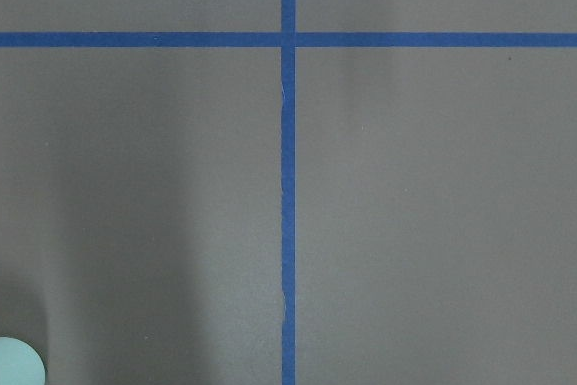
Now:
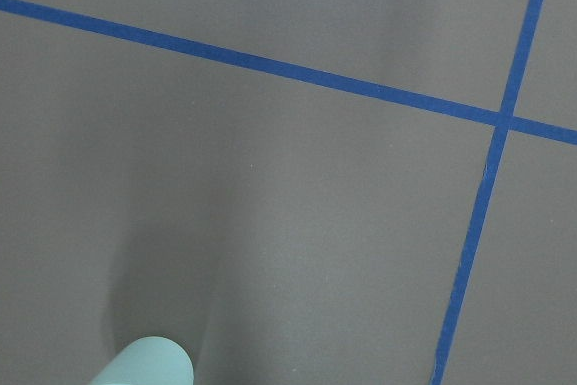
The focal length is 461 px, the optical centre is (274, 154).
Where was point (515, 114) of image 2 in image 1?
[297, 30]
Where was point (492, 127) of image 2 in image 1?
[278, 48]
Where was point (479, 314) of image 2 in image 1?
[315, 237]
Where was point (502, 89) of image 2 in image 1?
[278, 8]
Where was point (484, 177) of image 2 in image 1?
[283, 100]
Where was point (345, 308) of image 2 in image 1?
[180, 264]
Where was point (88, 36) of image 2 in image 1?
out of view
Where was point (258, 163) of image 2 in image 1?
[53, 140]
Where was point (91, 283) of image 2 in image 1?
out of view
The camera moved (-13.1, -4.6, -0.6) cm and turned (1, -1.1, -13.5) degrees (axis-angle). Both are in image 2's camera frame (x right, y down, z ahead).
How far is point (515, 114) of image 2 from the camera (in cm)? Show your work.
Same point in image 1: (297, 30)
Lens distortion: small
Corrected for the turn = (297, 30) rotated by (-1, 1.1, 13.5) degrees = (333, 48)
Shift in x = 333 − 515 = -182 px
Pixels from centre = 333 − 274 = 59 px
Depth = (focal length × move right − pixels from centre × move ahead) ÷ shift = (461 × (-13.1) − 59 × (-0.6)) ÷ (-182) = (-6039.1 − (-35.4)) ÷ (-182) = -6003.7 ÷ (-182) = 33.0 cm
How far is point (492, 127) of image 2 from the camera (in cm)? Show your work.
Same point in image 1: (278, 48)
Lens distortion: small
Corrected for the turn = (278, 48) rotated by (-1, 1.1, 13.5) degrees = (310, 61)
Shift in x = 310 − 492 = -182 px
Pixels from centre = 310 − 274 = 36 px
Depth = (focal length × move right − pixels from centre × move ahead) ÷ shift = (461 × (-13.1) − 36 × (-0.6)) ÷ (-182) = (-6039.1 − (-21.6)) ÷ (-182) = -6017.5 ÷ (-182) = 33.1 cm
